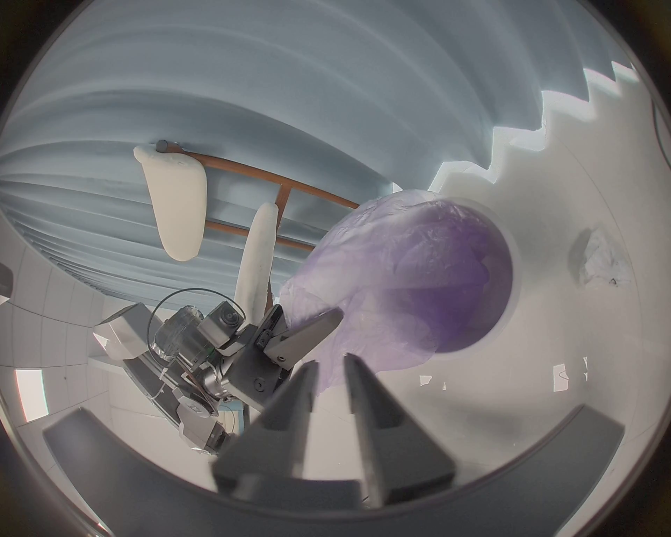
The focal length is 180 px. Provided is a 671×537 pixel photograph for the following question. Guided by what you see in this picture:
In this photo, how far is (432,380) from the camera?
1.275 ft

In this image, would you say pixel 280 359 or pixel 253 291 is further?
pixel 253 291

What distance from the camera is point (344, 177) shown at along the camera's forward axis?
472 millimetres

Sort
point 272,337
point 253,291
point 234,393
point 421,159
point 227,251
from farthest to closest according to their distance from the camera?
point 227,251 > point 421,159 > point 253,291 > point 272,337 > point 234,393

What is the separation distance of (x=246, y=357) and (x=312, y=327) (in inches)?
2.50

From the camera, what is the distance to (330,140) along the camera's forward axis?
0.335 m

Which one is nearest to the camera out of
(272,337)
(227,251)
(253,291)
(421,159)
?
(272,337)

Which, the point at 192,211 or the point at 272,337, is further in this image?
the point at 192,211

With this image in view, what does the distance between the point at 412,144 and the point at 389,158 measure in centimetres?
7.6

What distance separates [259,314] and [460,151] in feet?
1.985

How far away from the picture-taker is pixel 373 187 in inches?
20.80

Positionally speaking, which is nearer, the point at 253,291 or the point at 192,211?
the point at 253,291

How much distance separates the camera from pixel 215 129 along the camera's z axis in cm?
30.0

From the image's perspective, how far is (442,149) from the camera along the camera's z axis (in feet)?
1.295

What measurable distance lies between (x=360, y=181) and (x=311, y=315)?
0.476m

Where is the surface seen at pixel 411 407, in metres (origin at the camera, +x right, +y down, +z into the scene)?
(0.219, 0.391, 0.411)

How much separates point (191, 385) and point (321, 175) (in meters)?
0.506

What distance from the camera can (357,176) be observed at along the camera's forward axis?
49.1cm

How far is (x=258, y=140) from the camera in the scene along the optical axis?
349 millimetres

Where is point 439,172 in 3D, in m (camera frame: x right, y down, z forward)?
(0.304, -0.279, 0.444)

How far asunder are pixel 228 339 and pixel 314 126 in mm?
389

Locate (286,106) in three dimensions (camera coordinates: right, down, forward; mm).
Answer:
(-91, -306, 264)

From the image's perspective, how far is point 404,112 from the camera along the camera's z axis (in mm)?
318
